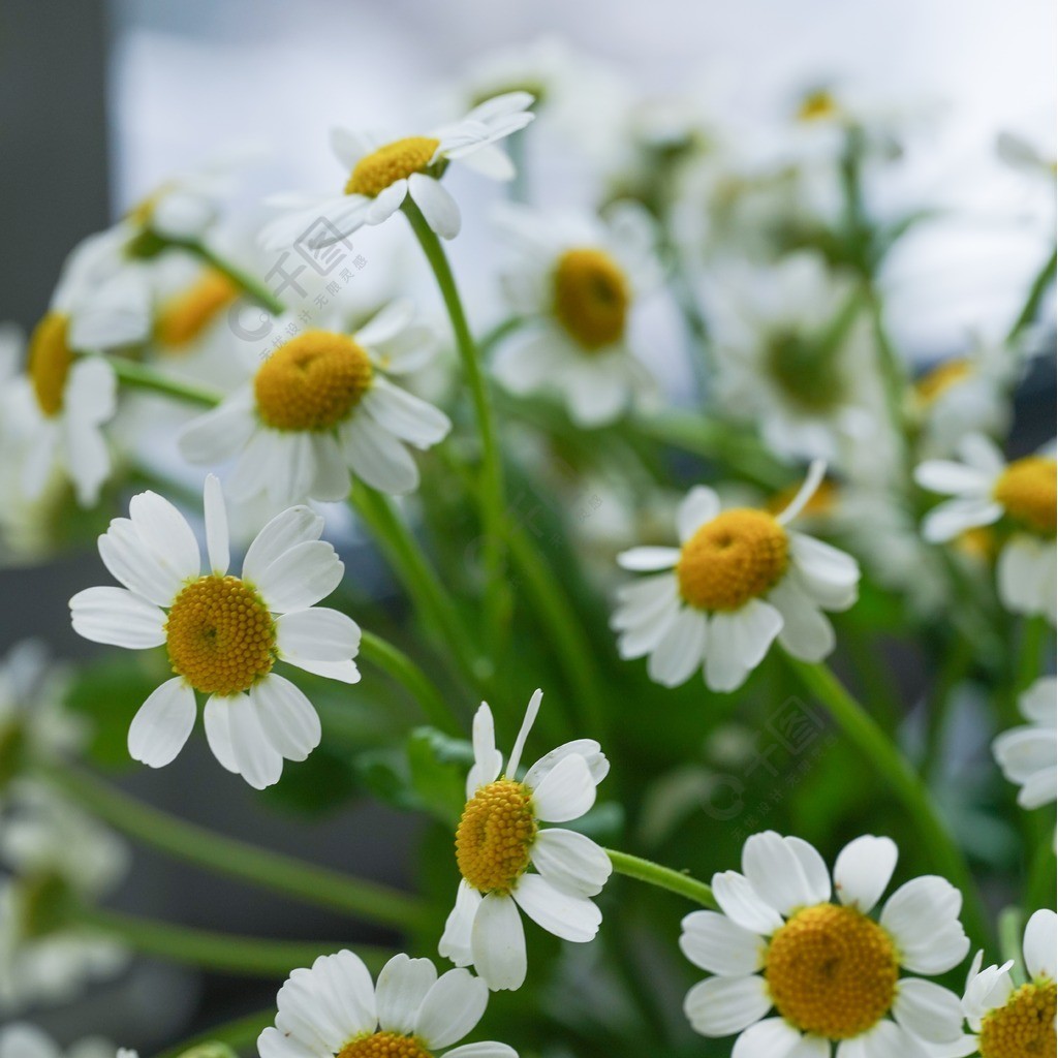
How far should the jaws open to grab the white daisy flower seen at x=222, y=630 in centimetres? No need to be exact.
2cm
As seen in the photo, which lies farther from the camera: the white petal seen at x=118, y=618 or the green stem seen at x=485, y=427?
The green stem
